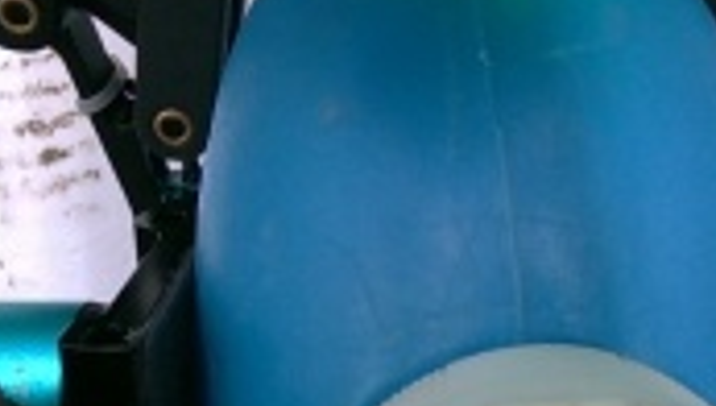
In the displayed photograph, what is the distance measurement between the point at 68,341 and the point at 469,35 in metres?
0.04

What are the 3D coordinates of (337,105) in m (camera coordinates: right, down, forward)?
(-0.002, -0.008, 0.071)

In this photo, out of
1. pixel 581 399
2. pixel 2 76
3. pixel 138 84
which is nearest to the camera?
pixel 581 399

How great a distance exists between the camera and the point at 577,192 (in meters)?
0.07

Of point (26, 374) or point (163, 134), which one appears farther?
point (163, 134)

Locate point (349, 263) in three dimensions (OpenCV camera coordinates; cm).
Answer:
(-0.1, 0.5, 6.9)

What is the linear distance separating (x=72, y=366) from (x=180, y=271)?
0.66 inches

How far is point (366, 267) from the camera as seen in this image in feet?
0.23

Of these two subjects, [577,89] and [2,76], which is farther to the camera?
[2,76]

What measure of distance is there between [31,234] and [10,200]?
14 mm

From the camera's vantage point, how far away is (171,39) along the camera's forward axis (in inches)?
4.51

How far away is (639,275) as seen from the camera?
0.07 meters

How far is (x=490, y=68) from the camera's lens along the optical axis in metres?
0.07

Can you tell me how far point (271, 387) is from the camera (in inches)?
2.88

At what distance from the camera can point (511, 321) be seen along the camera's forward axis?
0.07 m

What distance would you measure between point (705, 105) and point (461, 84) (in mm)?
21

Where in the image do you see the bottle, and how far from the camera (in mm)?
[498,238], 66 mm

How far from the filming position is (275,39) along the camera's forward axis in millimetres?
76
